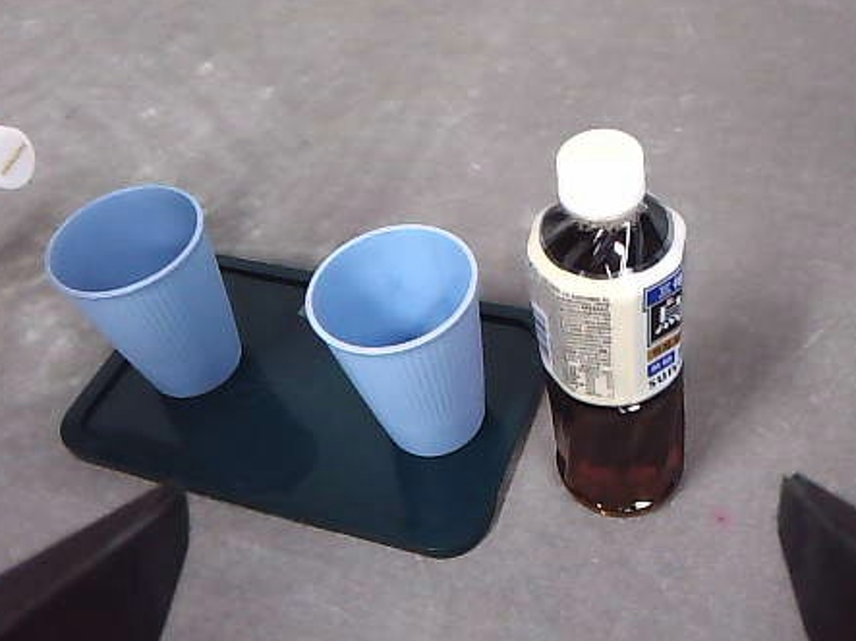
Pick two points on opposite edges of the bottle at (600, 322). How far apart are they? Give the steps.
True size ≈ 5.6 cm
Edges: (536, 322), (681, 322)
Size in the image = 681 − 536 = 145 px
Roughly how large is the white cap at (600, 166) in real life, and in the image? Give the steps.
True size ≈ 3.1 cm
Edges: (600, 130), (600, 219)
Size in the image = 219 − 130 = 89 px
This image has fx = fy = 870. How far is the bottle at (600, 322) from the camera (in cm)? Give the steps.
Distance from the camera = focal length × true size / size in the image = 870 × 5.6 / 145 = 33.6 cm
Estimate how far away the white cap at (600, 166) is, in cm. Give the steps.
Distance from the camera = focal length × true size / size in the image = 870 × 3.1 / 89 = 30.3 cm
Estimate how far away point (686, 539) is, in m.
0.422
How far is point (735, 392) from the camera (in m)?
0.473
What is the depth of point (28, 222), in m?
0.649
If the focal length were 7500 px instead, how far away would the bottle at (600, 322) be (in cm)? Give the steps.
Distance from the camera = focal length × true size / size in the image = 7500 × 5.6 / 145 = 289.7 cm
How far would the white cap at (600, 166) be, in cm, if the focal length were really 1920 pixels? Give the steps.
Distance from the camera = focal length × true size / size in the image = 1920 × 3.1 / 89 = 66.9 cm
